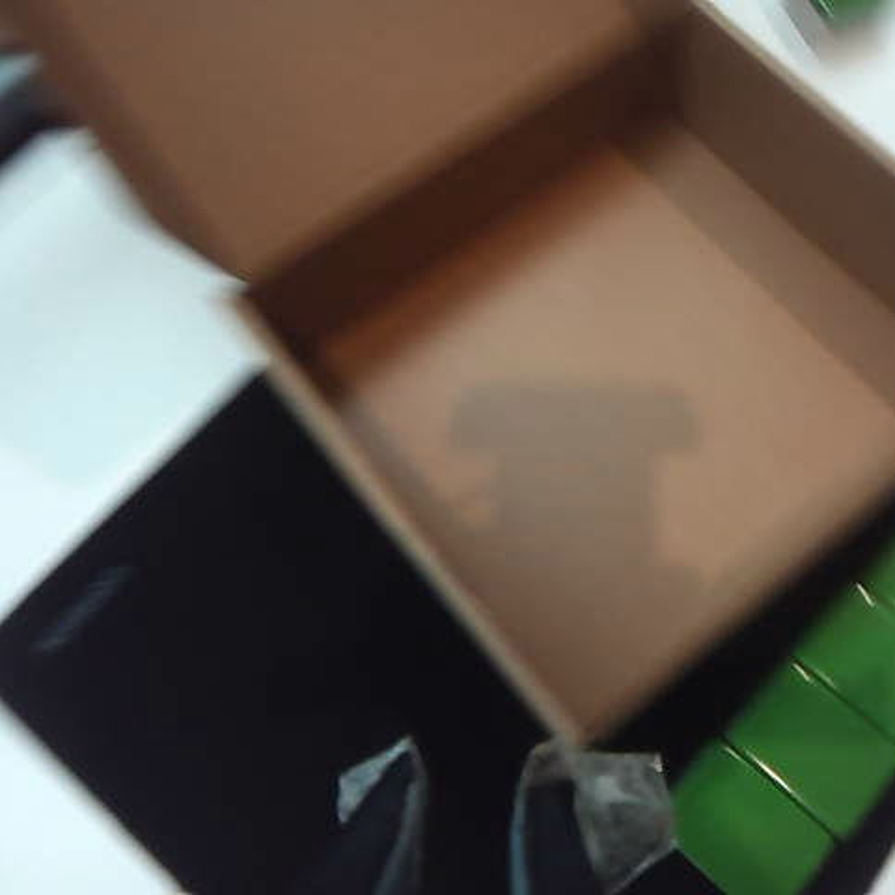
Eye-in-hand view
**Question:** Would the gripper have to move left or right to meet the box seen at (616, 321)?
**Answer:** Right.

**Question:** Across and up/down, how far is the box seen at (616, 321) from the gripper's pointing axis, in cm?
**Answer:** 3.3 cm right, 4.0 cm down.

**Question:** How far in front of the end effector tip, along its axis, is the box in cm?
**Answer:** About 25.7 cm.

